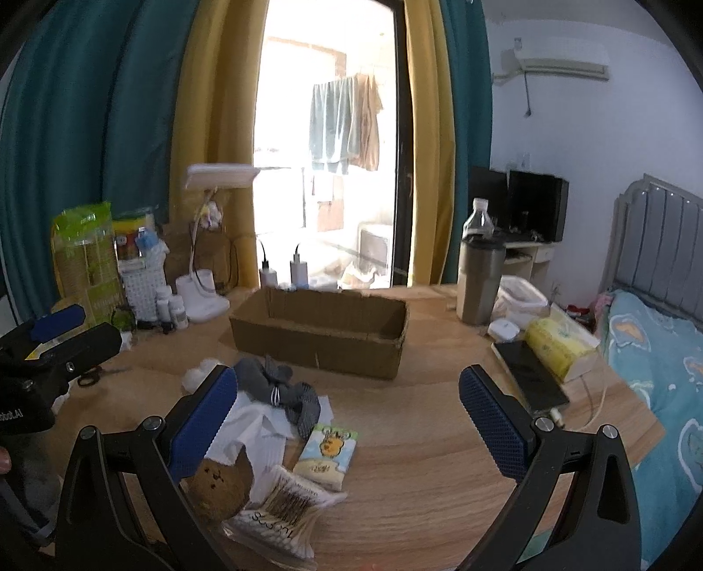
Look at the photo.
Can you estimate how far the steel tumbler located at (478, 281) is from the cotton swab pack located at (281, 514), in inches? It comes to 17.4 inches.
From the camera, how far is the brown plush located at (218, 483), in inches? 6.7 inches, roughly.
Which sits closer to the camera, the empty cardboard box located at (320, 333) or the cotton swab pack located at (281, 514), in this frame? I'd say the cotton swab pack.
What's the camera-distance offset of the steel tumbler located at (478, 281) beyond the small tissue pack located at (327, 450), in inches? 8.5 inches, approximately.
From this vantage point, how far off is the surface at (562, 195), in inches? The camera is 51.0 inches from the surface at (562, 195).
